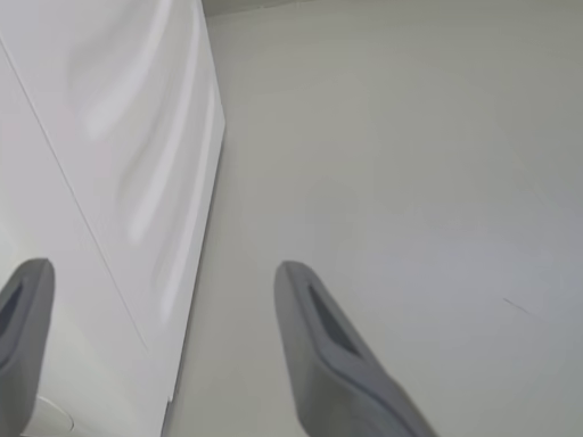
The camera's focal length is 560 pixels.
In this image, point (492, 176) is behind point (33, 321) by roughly 22.5 inches.
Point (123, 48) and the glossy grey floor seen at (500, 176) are 16.9 inches apart.
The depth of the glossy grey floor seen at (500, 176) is 25.7 inches.
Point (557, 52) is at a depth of 31.5 inches.
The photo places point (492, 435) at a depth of 17.8 inches.
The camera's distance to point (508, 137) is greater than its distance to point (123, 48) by 12.1 inches.
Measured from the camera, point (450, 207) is 24.7 inches away.
